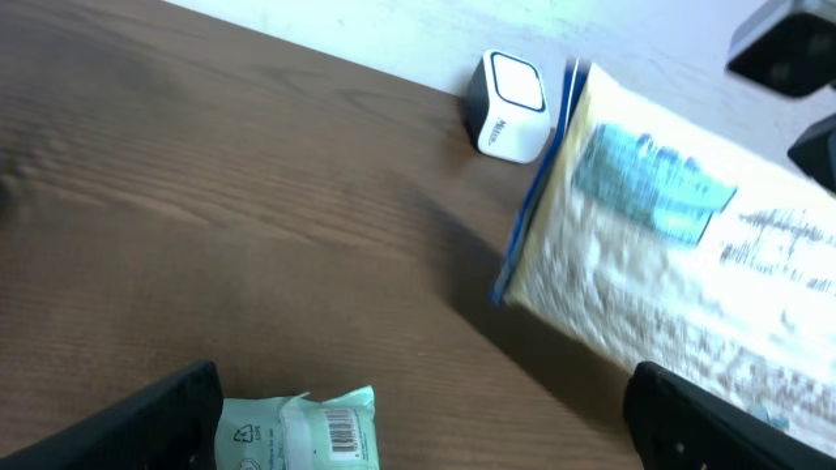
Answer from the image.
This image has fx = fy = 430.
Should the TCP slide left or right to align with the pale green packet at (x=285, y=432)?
left
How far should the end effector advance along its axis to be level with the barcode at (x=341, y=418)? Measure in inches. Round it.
3 inches
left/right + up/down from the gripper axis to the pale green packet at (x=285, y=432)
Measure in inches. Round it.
2 inches left / 4 inches down
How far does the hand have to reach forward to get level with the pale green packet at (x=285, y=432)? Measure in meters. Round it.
0.06 meters
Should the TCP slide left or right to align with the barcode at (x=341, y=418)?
left
